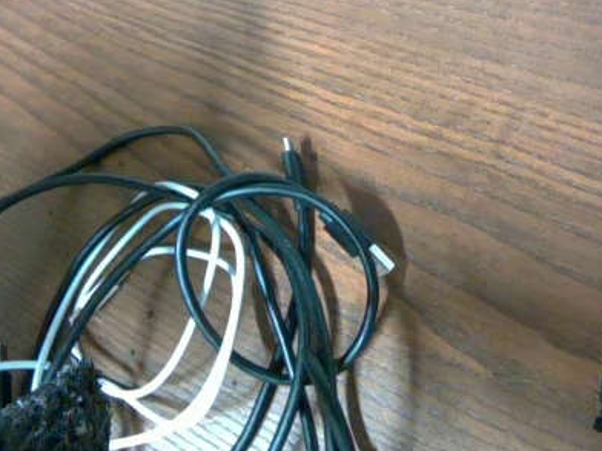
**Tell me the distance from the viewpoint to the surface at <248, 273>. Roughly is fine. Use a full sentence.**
In camera coordinates, the surface at <248, 273> has a depth of 9 inches.

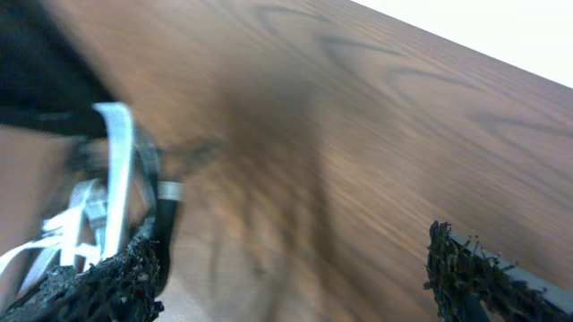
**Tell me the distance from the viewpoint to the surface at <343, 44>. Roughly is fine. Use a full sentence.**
In camera coordinates, the surface at <343, 44> has a depth of 14 inches.

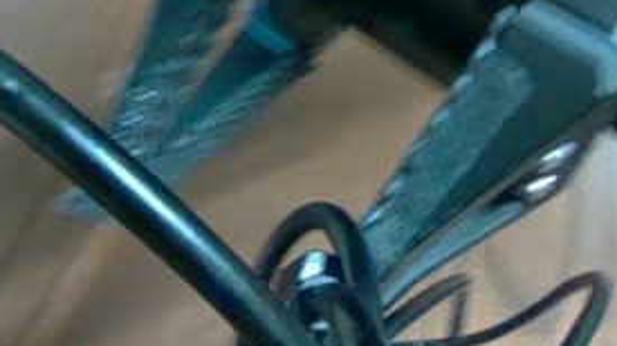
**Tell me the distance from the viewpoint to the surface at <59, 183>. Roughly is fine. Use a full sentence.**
In camera coordinates, the surface at <59, 183> has a depth of 16 inches.

